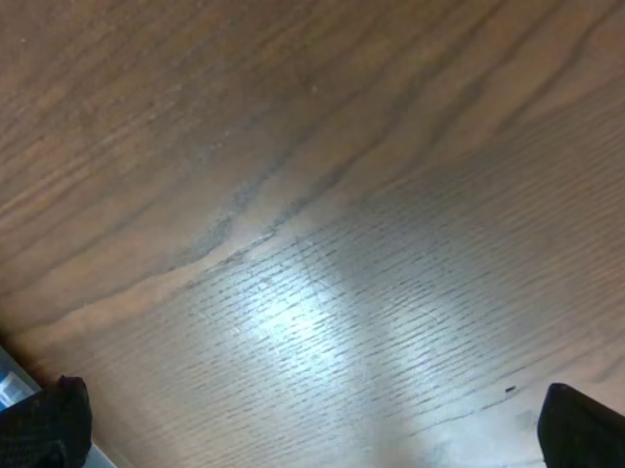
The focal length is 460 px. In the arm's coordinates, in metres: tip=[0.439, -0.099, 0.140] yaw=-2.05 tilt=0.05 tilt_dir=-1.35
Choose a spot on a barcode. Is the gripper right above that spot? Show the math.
Barcode: pixel (11, 391)
Going straight down, the gripper lands at: (305, 205)
Error right in the picture ≈ -0.170 m
Error up in the picture ≈ -0.106 m
Picture right, in the arm's axes = (cos(yaw), sin(yaw)) = (cos(-2.05), sin(-2.05)) = (-0.461, -0.887)
Picture up, in the arm's axes = (-sin(yaw), cos(yaw)) = (0.887, -0.461)
Move = error right × picture right + error up × picture up = -0.170 × (-0.461, -0.887) + (-0.106) × (0.887, -0.461) = (-0.016, 0.200) m
New position = tip + move = (0.439, -0.099) + (-0.016, 0.200) = (0.423, 0.101) m
Length of the move = √((-0.016)² + 0.200²) = 0.201 m
Lined up (within 0.02 m)? 0.201 ≥ 0.02, so no
